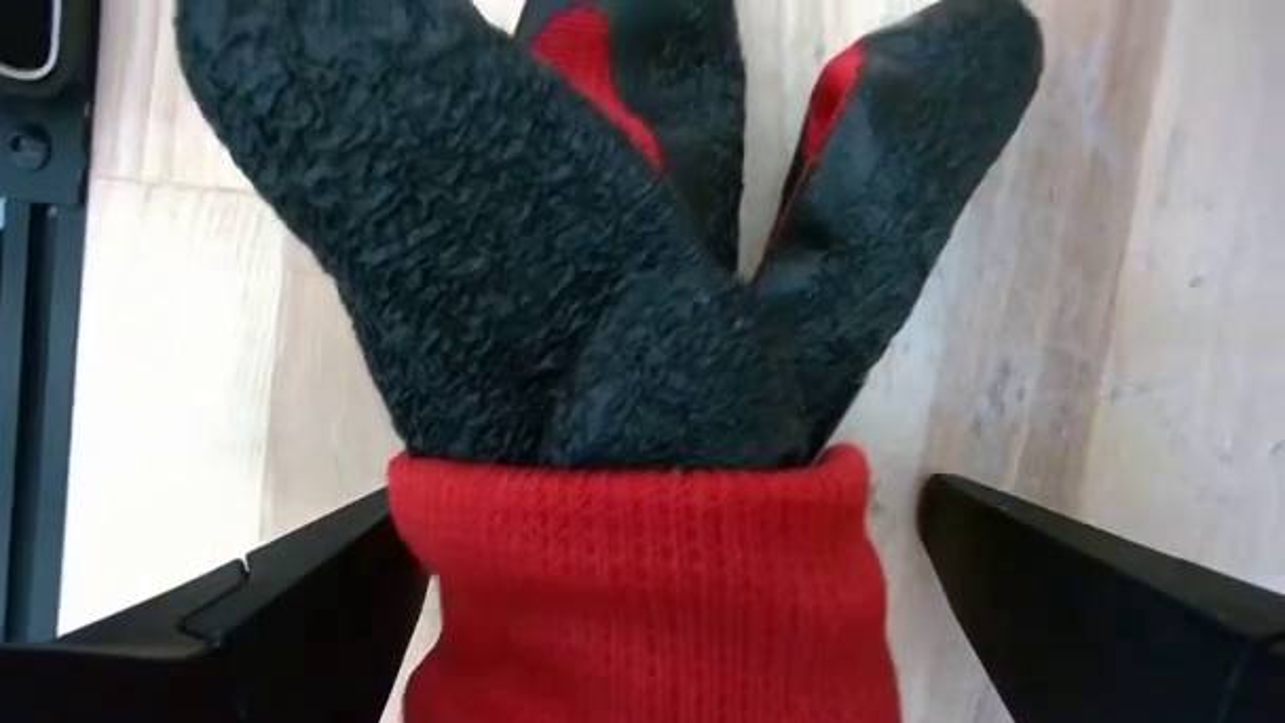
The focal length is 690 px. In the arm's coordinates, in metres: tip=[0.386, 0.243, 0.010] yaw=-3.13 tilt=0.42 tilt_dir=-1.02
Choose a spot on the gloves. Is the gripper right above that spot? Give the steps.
Gloves: at (630, 402)
Where the gripper would land: (679, 504)
Offset right in the picture ≈ 0.002 m
Offset up in the picture ≈ 0.017 m
Picture right, in the arm's axes = (cos(yaw), sin(yaw)) = (cos(-3.13), sin(-3.13)) = (-1.000, -0.012)
Picture up, in the arm's axes = (-sin(yaw), cos(yaw)) = (0.012, -1.000)
Move = offset right × picture right + offset up × picture up = 0.002 × (-1.000, -0.012) + 0.017 × (0.012, -1.000) = (-0.002, -0.017) m
New position = tip + move = (0.386, 0.243) + (-0.002, -0.017) = (0.384, 0.226) m
Distance to move = √((-0.002)² + (-0.017)²) = 0.017 m
Lined up (within 0.02 m)? 0.017 < 0.02, so yes
